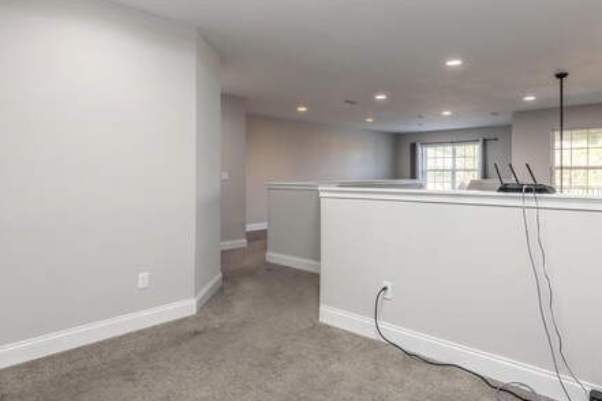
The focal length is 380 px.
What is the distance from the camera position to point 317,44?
359cm

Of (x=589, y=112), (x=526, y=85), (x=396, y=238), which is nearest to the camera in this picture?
(x=396, y=238)

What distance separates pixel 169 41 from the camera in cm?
320

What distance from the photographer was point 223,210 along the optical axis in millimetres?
6268

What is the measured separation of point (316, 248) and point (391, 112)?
396cm

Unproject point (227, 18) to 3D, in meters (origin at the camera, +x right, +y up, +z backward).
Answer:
(-0.58, 1.47, -3.06)

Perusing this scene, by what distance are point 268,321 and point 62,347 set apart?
1.40m

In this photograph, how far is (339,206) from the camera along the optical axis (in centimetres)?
300

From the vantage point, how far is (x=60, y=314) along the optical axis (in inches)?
112

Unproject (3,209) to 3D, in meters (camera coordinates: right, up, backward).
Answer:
(-1.84, -0.04, -2.62)

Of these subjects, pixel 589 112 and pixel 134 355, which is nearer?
pixel 134 355

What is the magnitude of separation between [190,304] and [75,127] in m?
1.65

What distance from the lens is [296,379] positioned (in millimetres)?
2327

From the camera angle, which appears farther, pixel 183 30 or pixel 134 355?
pixel 183 30

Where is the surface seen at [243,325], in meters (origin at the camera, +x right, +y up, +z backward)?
(-0.43, -0.98, -3.19)

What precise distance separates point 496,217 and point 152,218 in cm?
255

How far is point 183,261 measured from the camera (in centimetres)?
340

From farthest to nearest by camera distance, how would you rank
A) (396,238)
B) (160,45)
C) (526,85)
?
(526,85), (160,45), (396,238)

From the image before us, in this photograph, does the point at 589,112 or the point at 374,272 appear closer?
the point at 374,272

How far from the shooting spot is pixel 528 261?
2.00m

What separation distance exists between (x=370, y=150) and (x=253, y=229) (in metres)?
4.49

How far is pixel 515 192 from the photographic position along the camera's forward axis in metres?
2.08

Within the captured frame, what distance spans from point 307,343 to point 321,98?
4340mm
